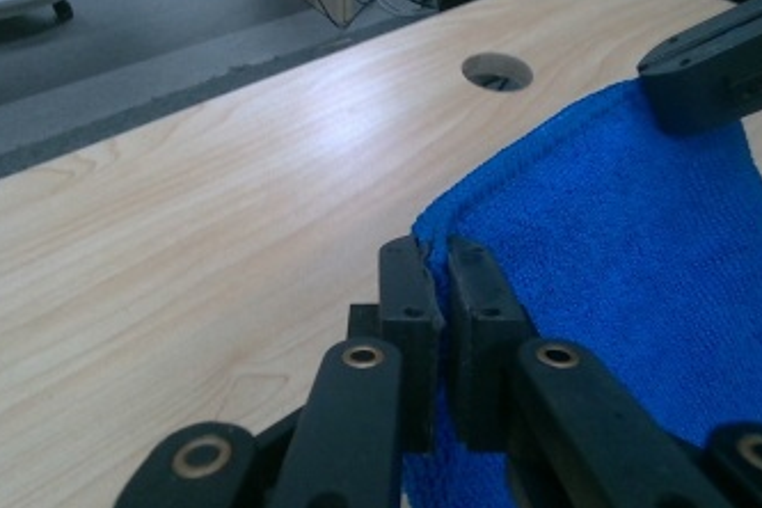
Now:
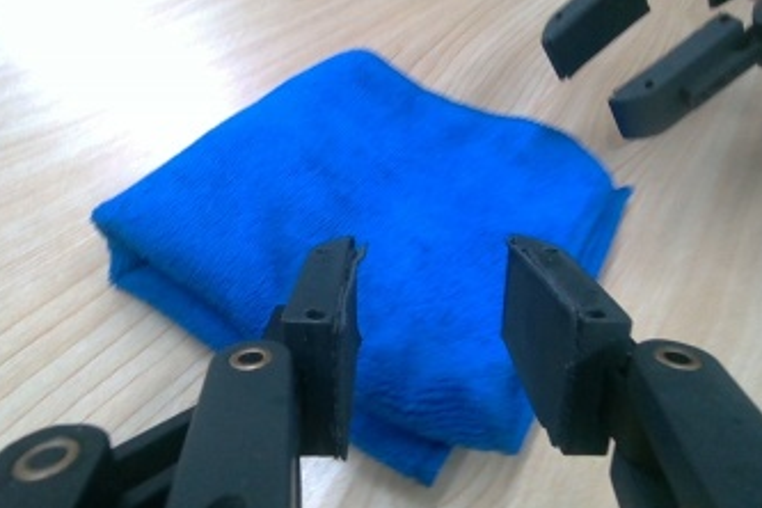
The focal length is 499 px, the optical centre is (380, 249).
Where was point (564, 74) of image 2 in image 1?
moved
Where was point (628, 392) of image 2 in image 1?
on the gripper
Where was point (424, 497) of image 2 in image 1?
out of view
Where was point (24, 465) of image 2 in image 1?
on the gripper
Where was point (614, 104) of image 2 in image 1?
moved
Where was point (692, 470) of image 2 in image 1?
on the gripper
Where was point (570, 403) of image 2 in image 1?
on the gripper
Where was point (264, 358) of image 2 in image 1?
on the gripper
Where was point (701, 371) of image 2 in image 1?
on the gripper
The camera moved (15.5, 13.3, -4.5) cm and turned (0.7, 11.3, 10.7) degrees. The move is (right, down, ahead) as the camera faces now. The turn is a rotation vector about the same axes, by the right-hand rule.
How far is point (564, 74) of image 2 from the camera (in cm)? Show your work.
In image 1: it moved, so can't triangulate
Depth by eye ≈ 19.8 cm
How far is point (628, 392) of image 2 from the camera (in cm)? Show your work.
In image 1: it moves with the camera, so can't triangulate
Depth by eye ≈ 6.9 cm
